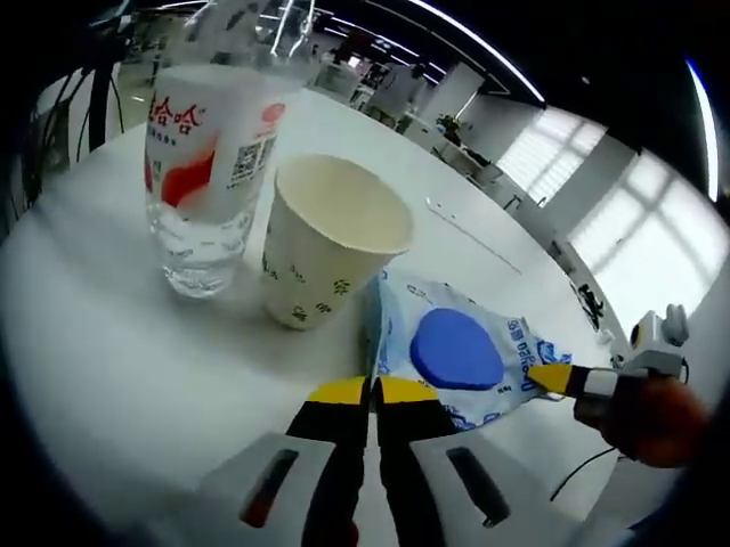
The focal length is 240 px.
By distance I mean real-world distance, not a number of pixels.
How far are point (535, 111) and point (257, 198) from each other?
5.59m

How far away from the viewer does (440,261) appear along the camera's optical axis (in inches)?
11.39

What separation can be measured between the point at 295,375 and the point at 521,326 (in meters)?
0.25

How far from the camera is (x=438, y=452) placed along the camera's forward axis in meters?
0.05

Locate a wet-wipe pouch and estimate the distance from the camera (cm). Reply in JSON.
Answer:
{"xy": [462, 365], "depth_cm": 16.7}

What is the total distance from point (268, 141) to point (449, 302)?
19.1cm

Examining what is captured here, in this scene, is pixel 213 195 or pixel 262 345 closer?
pixel 213 195

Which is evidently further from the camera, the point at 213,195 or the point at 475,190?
the point at 475,190

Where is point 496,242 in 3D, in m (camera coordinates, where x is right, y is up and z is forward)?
(0.297, 0.071, 0.517)

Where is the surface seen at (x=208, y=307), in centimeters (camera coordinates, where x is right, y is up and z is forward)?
(-9.3, -2.0, 11.3)

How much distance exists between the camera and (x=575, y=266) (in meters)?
2.02

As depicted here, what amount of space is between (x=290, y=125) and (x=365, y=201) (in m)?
0.34

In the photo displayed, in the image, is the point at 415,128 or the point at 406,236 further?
the point at 415,128

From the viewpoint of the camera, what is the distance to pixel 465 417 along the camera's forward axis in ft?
0.47

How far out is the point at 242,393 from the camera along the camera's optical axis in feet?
0.31

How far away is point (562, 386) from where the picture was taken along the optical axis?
0.14m

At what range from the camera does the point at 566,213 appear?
231.2 cm

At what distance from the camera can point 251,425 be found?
8.8 cm
